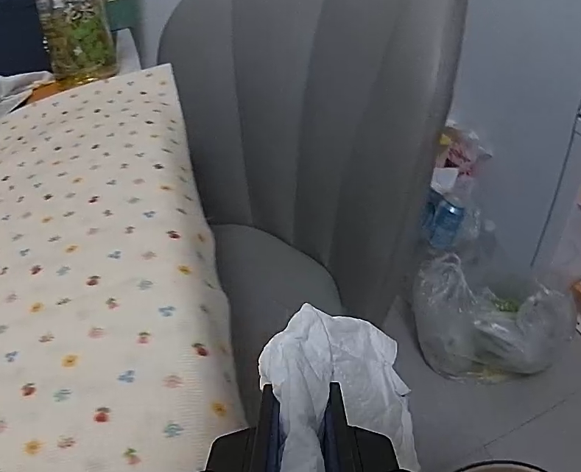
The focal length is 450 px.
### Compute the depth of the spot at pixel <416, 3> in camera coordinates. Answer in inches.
15.8 in.

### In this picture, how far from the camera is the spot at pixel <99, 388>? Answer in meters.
Roughly 0.181 m.

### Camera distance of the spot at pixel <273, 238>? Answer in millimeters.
The spot at pixel <273, 238> sits about 714 mm away.

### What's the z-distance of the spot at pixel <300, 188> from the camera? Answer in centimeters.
It's 65.6 cm away.

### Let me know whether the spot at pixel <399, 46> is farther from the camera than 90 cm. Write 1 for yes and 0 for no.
0

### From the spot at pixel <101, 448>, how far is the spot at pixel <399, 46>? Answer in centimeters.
Best guess: 42.9 cm.

